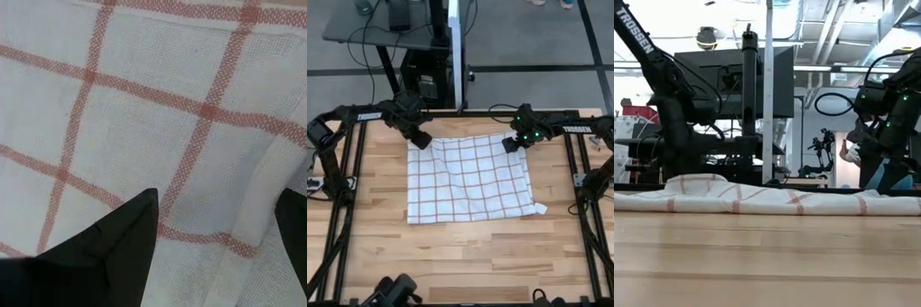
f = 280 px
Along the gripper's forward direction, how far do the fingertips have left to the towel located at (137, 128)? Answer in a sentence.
The towel located at (137, 128) lies ahead of the gripper tips, along the gripper axis, by 36 millimetres.
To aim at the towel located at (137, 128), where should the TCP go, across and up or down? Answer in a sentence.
For a straight-on approach to the towel located at (137, 128), shift the end effector 39 millimetres to the left and 20 millimetres up.
